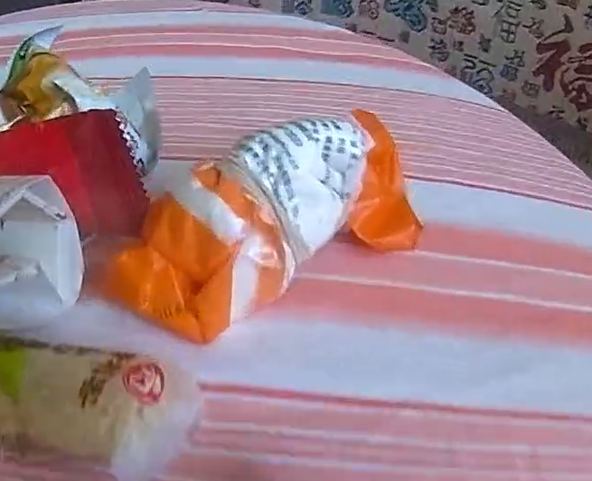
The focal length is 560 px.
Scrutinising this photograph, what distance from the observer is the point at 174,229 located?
0.464 feet

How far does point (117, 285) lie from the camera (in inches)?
5.90

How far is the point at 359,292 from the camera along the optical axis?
0.568ft

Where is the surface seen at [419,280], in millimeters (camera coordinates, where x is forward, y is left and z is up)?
(180, -41, -12)

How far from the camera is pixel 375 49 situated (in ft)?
1.038

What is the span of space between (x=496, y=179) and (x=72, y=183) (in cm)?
17.2

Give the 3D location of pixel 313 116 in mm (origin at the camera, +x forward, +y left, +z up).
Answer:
(250, -10, 56)

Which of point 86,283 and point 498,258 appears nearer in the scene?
point 86,283

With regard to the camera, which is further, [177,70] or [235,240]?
[177,70]

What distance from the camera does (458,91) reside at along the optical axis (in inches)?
11.37

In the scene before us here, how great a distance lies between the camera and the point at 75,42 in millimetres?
306

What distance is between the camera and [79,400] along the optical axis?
11.1 cm

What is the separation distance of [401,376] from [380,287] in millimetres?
33

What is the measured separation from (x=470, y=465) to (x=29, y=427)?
11.3 centimetres

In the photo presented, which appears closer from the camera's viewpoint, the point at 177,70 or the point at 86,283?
the point at 86,283

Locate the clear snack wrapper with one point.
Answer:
(42,399)

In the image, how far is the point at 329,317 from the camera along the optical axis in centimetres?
16.5

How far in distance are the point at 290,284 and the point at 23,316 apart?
0.081 meters
